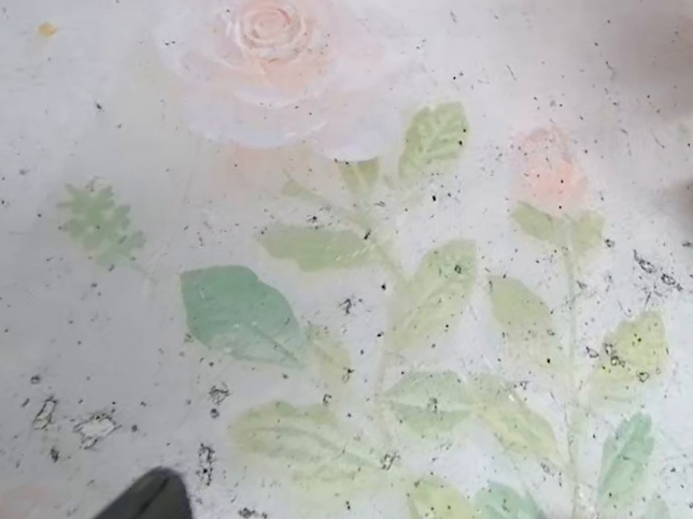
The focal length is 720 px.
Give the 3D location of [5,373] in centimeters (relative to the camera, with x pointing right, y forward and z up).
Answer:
(-10.4, 28.7, -3.0)

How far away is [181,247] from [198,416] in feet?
0.195

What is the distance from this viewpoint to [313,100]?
13.62 inches

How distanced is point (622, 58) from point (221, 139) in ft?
0.768

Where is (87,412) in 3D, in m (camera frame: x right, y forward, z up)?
(-0.079, 0.288, -0.043)

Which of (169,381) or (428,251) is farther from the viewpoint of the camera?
(428,251)

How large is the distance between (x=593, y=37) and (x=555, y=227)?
0.424 feet

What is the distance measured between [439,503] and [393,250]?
0.096 metres

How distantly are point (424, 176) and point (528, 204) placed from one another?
5.5 centimetres

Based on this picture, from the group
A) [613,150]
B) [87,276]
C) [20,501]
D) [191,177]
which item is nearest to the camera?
[20,501]

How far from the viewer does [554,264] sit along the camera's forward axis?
0.345 meters

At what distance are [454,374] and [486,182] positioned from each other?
0.292ft

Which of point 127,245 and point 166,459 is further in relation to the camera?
point 127,245

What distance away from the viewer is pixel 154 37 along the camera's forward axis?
34.0 cm

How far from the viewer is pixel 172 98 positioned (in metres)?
0.332

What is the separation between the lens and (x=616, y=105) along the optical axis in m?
0.390

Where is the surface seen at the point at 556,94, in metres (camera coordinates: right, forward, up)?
(0.114, 0.382, 0.084)

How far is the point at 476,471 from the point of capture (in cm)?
30.6

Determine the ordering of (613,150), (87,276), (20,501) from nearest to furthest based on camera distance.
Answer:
1. (20,501)
2. (87,276)
3. (613,150)

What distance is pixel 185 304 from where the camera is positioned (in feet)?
1.001

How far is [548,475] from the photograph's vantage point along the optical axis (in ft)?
1.020

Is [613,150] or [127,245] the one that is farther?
[613,150]

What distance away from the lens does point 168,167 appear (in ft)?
1.054
